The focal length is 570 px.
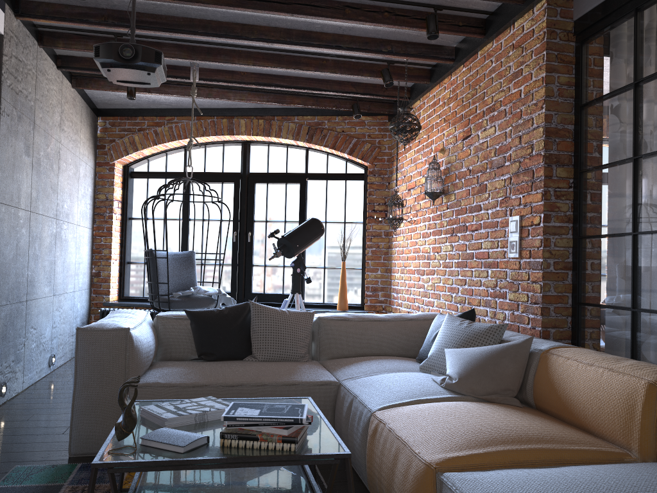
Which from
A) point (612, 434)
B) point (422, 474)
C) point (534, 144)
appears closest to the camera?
point (422, 474)

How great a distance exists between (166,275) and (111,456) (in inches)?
132

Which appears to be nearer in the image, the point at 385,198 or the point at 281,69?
the point at 281,69

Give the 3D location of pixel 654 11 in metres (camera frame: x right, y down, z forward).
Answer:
(1.56, -1.14, 2.73)

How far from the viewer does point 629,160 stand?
2.87 meters

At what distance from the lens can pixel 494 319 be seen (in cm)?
378

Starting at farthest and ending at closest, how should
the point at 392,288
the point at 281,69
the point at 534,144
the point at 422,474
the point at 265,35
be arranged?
1. the point at 392,288
2. the point at 281,69
3. the point at 265,35
4. the point at 534,144
5. the point at 422,474

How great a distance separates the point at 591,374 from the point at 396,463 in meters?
0.86

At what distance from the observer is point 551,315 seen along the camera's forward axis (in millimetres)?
3246

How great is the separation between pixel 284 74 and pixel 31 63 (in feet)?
6.75

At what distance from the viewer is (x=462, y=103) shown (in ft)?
14.4

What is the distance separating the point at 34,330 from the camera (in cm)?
447

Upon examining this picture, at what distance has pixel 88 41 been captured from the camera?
439 centimetres

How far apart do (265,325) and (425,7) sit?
234 cm

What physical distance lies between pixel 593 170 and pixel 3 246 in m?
3.68

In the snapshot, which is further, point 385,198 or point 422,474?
point 385,198

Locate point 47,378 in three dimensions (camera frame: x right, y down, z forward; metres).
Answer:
(-2.33, 1.06, 4.72)

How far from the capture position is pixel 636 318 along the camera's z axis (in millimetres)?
2785

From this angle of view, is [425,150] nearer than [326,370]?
No

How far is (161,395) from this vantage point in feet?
9.56

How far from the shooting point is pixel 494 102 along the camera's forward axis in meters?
3.87

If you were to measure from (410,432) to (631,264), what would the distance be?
1.51 meters

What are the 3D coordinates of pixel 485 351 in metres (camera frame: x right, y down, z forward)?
(0.76, 0.49, 2.75)
